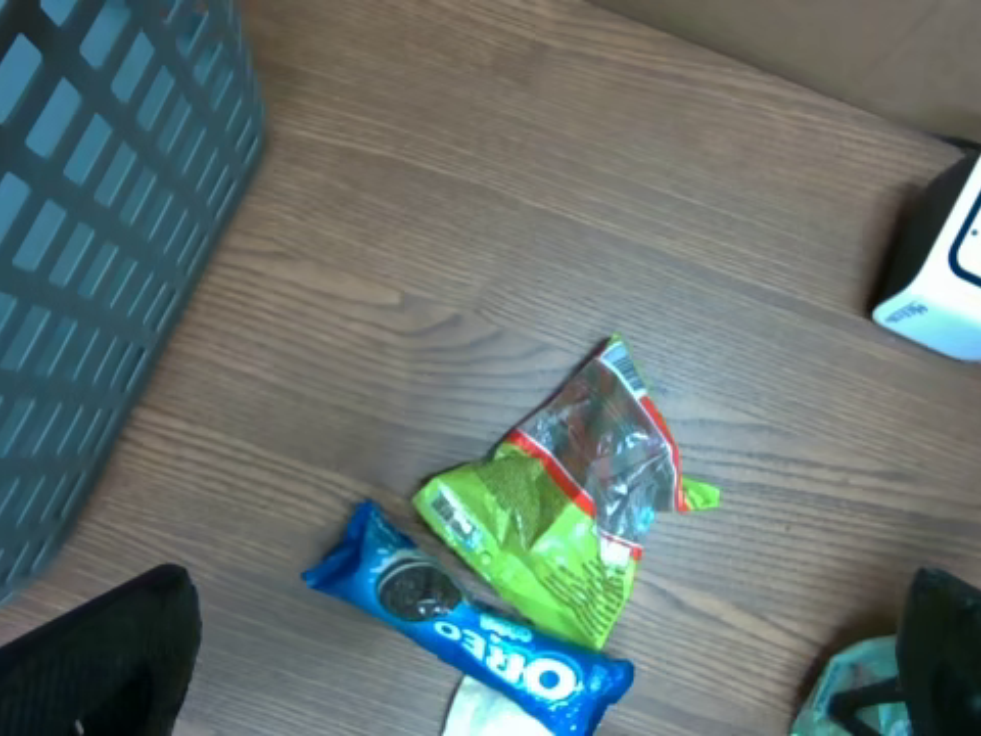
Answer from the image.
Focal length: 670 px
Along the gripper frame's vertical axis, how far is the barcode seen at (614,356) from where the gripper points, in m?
Down 0.103 m.
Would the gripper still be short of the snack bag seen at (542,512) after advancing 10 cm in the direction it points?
Yes.
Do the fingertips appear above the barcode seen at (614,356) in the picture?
No.
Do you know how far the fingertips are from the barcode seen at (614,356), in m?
About 0.327 m.
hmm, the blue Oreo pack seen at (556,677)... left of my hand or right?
Right.
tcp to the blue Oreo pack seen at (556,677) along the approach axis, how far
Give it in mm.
About 189 mm.
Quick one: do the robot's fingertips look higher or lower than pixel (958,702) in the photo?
Higher.
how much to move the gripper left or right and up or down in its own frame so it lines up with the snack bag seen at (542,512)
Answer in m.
Right 0.003 m; down 0.174 m.
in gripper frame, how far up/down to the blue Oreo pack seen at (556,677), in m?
Down 0.249 m.
